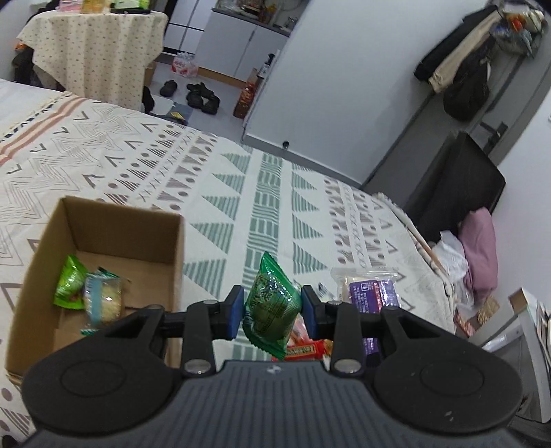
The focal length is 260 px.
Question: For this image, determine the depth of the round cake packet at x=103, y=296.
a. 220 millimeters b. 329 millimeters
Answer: a

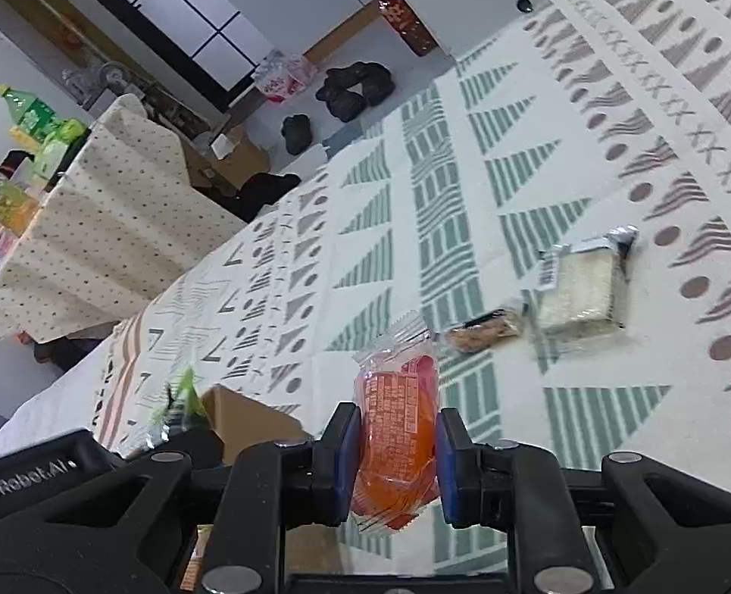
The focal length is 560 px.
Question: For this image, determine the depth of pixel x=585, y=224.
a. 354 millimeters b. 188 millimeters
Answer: a

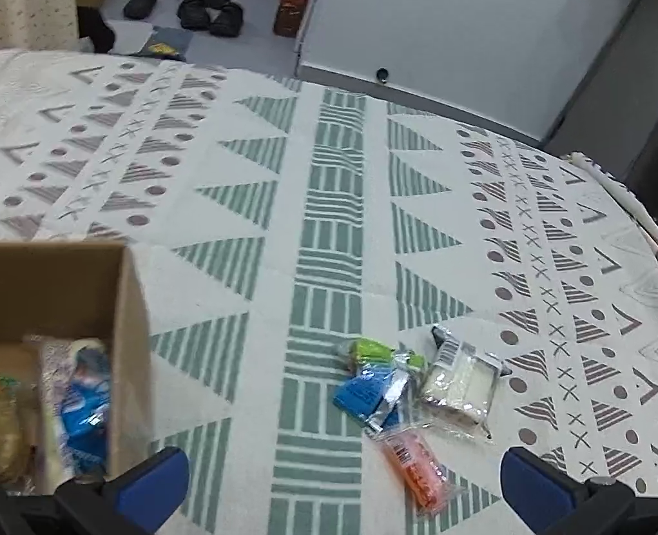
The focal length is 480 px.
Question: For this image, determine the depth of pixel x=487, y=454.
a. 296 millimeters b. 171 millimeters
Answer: a

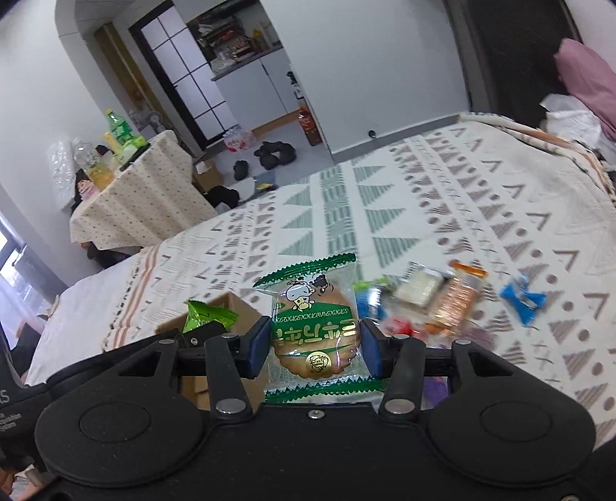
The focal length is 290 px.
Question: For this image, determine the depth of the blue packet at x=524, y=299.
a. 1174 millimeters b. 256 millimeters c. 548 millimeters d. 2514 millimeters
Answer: b

